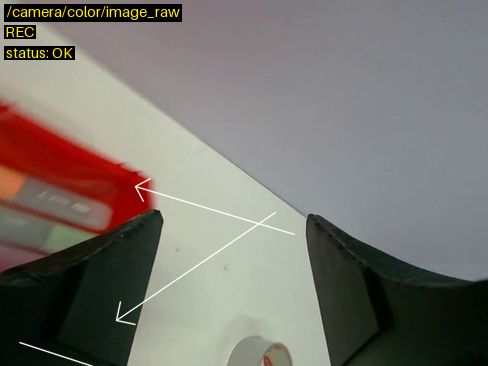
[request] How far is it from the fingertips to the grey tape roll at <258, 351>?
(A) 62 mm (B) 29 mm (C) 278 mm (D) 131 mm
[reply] C
